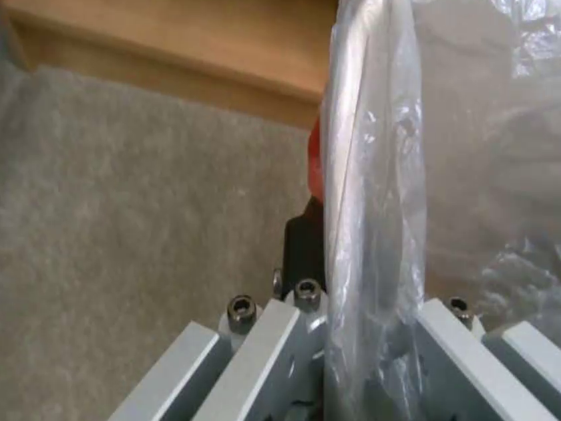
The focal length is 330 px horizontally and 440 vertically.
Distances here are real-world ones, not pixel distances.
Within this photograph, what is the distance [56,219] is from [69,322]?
8.5 centimetres

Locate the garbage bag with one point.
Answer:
(376, 182)

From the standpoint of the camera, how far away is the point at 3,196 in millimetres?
348

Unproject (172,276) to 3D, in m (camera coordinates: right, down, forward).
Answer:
(-0.113, 0.052, 0.352)

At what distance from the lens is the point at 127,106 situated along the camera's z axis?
16.18 inches

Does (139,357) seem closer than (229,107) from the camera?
Yes

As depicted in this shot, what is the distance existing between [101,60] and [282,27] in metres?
0.222

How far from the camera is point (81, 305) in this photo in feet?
1.072

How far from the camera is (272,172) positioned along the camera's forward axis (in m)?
0.415

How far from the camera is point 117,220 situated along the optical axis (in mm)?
361

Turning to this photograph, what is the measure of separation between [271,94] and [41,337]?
0.301 m

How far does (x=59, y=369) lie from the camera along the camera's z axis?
12.01 inches

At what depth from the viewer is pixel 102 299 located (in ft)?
1.091

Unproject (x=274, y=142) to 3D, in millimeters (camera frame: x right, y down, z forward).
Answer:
(-7, -66, 431)

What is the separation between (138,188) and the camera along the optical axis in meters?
0.377

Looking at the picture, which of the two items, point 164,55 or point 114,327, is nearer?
point 114,327

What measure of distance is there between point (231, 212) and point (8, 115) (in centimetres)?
26.0
